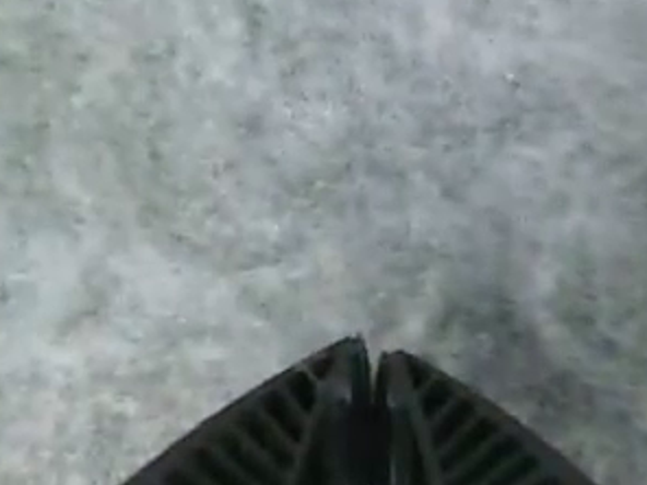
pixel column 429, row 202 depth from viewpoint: 13.2 cm
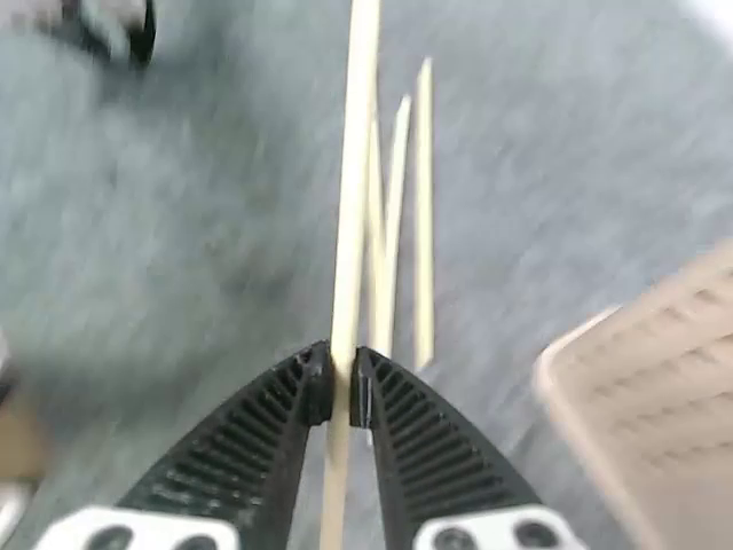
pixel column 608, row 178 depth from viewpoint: 32.0 cm
